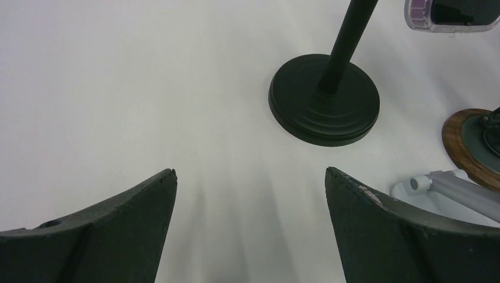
From the fingertips, how far forward (along the gripper axis) is the black phone stand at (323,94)?
A: 0.114 m
B: 0.063 m
Answer: A
In which direction and by how much should the end effector translate sideways to align with the black phone stand?
A: 0.071 m left
B: 0.071 m right
Answer: B
